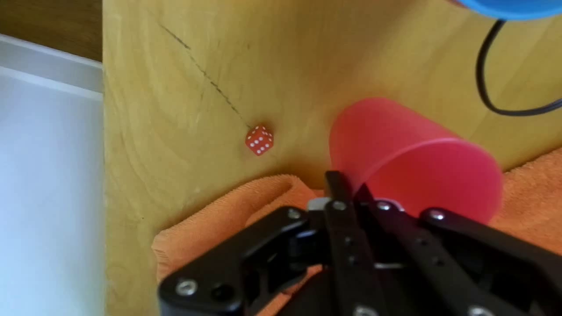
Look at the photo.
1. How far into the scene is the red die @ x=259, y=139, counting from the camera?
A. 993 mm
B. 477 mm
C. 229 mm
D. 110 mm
C
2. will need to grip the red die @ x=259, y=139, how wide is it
20 mm.
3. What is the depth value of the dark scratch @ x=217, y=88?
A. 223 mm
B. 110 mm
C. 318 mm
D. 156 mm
A
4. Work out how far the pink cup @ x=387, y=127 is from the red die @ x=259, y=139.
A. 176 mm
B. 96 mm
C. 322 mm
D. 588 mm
B
